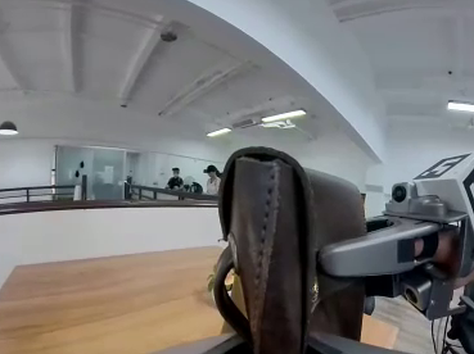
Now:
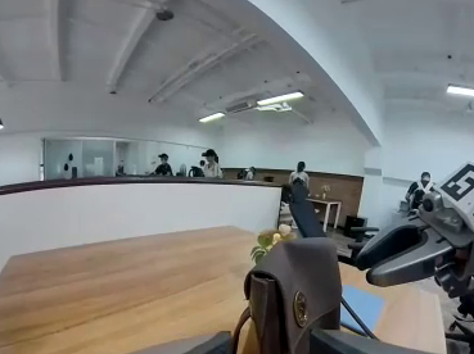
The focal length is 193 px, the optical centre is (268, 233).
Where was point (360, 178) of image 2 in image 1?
[362, 195]
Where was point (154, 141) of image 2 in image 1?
[163, 153]
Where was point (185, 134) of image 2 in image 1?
[194, 147]
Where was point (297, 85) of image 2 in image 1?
[299, 103]
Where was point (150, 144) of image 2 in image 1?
[160, 156]
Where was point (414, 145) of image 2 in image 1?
[416, 162]
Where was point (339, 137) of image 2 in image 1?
[342, 154]
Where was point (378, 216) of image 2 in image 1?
hidden
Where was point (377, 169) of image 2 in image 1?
[378, 186]
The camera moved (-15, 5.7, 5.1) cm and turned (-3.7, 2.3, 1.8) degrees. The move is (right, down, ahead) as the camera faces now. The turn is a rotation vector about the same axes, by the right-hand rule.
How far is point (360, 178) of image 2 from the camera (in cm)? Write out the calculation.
Match in image 1: (362, 195)
Lens distortion: too large to triangulate
Depth ≈ 421.8 cm
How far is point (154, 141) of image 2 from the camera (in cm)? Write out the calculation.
Match in image 1: (163, 153)
Lens distortion: too large to triangulate
Depth ≈ 519.7 cm
